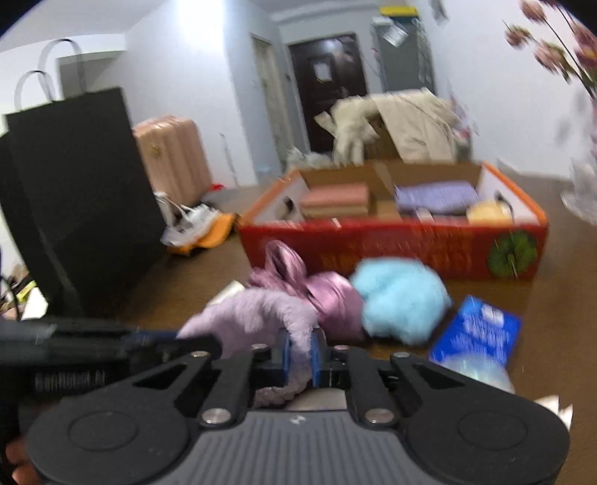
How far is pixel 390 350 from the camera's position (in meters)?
0.203

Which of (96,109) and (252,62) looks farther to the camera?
(252,62)

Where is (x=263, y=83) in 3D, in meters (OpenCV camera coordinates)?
(-0.465, -2.414, 3.001)

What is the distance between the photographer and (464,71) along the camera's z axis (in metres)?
1.256

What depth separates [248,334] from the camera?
165mm

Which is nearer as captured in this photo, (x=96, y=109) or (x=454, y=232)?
(x=454, y=232)

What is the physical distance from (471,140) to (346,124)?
3.848 ft

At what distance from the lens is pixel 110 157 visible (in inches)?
13.16

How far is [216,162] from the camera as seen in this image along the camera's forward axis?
8.972ft

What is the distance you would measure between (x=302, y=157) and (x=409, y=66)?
6.328ft

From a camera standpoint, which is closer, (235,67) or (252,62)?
(235,67)

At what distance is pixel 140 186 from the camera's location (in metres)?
0.407

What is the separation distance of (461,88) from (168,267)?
7.072 feet

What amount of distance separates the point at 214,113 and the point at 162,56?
102.6 centimetres

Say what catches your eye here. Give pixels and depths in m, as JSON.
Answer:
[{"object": "pink satin scrunchie", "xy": [317, 287], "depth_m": 0.202}, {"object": "blue packet", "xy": [481, 332], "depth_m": 0.162}, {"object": "light blue fluffy puff", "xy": [401, 299], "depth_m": 0.197}, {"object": "black paper bag", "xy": [75, 194], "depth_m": 0.270}, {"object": "purple folded cloth", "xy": [437, 194], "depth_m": 0.355}]

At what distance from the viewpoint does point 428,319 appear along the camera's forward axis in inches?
7.35

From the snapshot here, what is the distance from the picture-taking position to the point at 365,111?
37.81 inches

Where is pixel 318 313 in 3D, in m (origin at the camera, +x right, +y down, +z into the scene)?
(0.013, 0.030, 0.189)
